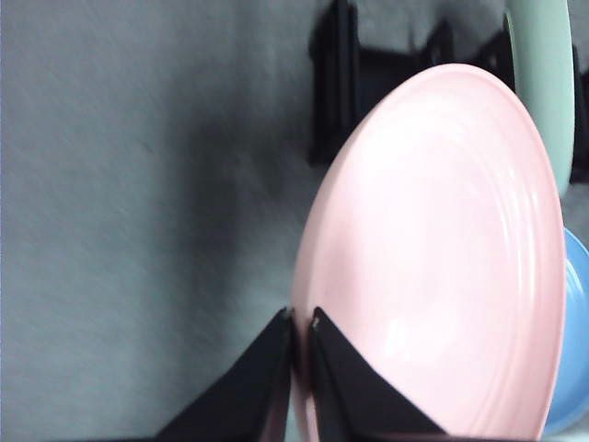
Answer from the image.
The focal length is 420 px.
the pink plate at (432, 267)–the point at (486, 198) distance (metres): 0.052
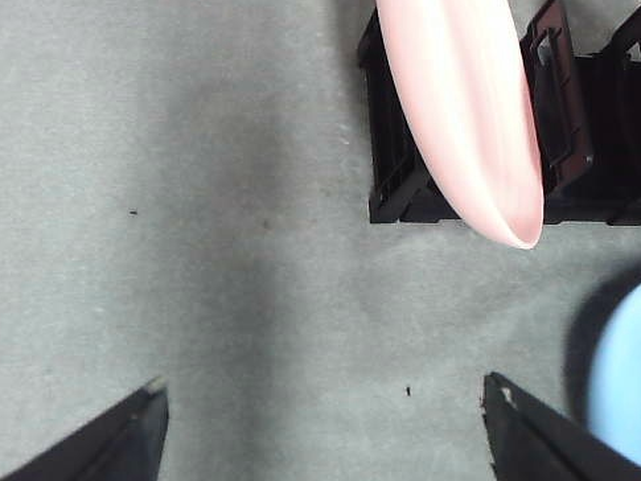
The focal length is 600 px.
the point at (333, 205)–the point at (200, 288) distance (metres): 0.093
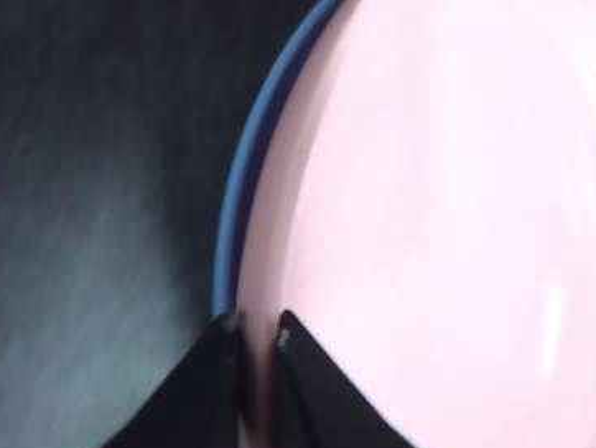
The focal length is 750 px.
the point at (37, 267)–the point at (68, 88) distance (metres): 0.043
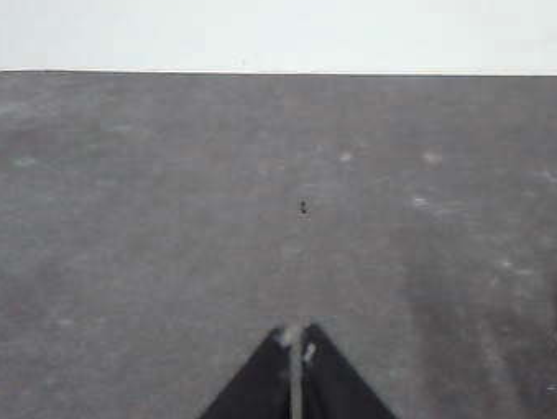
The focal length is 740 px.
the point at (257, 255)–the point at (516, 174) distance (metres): 0.211
